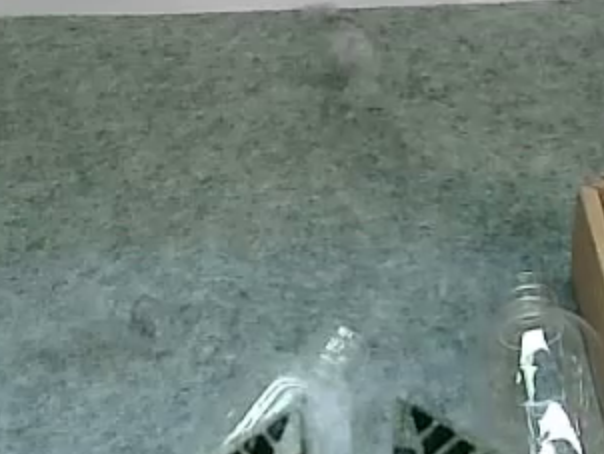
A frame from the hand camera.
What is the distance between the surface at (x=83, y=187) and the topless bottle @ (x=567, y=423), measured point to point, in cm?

Measured in 3D, the distance from the surface at (x=83, y=187) to the topless bottle @ (x=567, y=423) is 20.9 centimetres.

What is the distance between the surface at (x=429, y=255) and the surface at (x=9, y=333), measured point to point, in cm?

Measured in 3D, the distance from the surface at (x=429, y=255) to the surface at (x=9, y=333) is 15.0 centimetres.

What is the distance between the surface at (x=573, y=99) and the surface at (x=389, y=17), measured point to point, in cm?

Measured in 3D, the distance from the surface at (x=573, y=99) to the surface at (x=389, y=17) is 10.1 centimetres.

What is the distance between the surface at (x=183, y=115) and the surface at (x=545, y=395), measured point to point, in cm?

Measured in 3D, the distance from the surface at (x=183, y=115) to the surface at (x=545, y=395) is 20.0 centimetres.

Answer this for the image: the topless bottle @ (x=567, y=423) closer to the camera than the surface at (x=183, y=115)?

Yes.

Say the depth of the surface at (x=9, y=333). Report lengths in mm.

From where the picture was taken, the surface at (x=9, y=333) is about 318 millimetres away.

